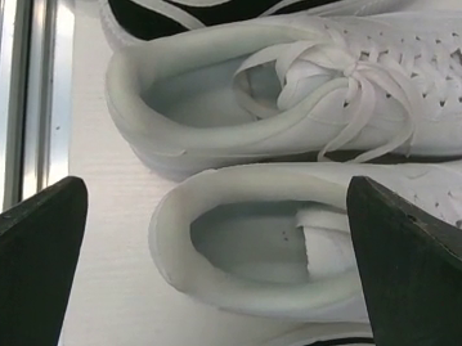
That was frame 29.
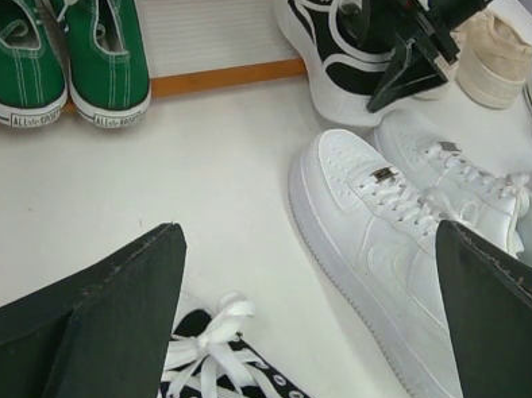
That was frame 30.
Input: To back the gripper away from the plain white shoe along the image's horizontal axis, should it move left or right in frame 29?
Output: left
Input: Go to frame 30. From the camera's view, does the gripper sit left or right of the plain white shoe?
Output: left
